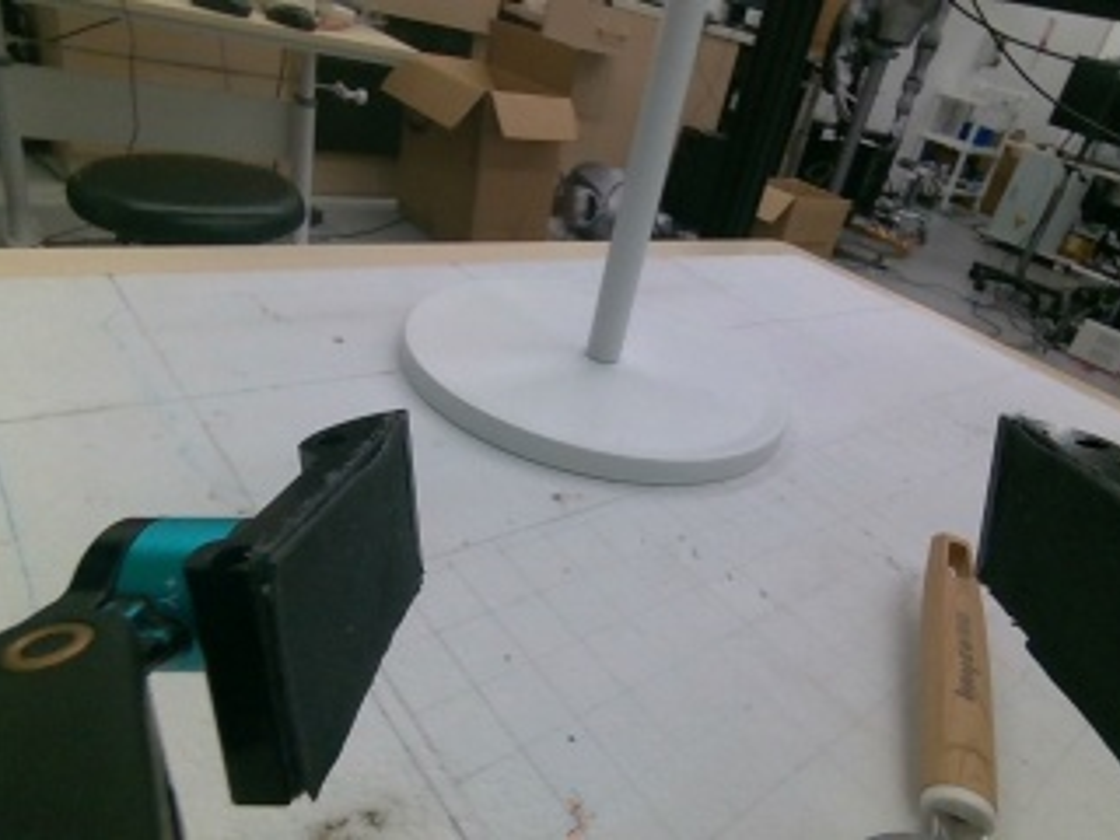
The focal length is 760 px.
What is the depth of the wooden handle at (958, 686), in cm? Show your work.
True span ~ 2.1 cm
Endpoints: (918, 686), (988, 686)
Apparent span = 988 - 918 = 70 px
Depth = focal length * true span / apparent span = 760 * 2.1 / 70 = 22.8 cm
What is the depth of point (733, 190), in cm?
156.4
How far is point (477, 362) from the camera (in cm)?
37.3
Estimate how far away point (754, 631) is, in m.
0.268
